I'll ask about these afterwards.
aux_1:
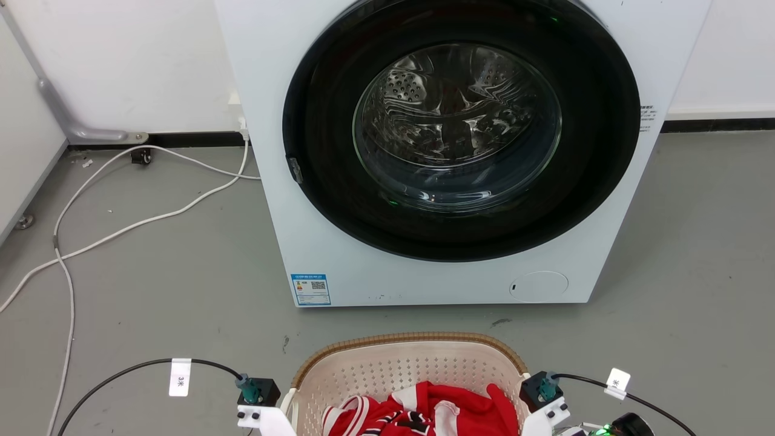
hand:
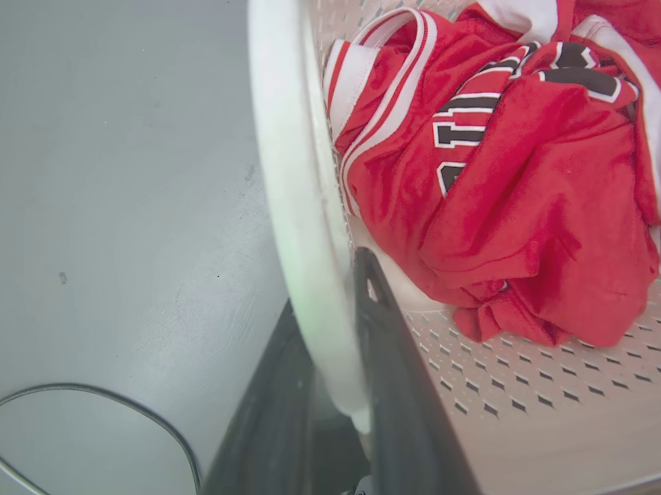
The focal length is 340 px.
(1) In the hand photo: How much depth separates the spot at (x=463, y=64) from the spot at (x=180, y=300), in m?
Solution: Just about 0.070 metres.
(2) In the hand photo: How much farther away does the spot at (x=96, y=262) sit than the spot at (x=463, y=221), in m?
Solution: The gap is 0.074 metres.
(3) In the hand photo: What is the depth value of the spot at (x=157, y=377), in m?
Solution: Maybe 0.287 metres.
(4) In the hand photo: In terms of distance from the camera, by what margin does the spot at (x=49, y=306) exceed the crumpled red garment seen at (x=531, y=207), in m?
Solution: Around 0.087 metres deeper.
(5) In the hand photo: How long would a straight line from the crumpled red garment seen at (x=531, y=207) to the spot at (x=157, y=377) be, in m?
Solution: Looks like 0.308 metres.
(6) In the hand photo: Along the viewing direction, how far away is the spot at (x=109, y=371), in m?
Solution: Approximately 0.285 metres.
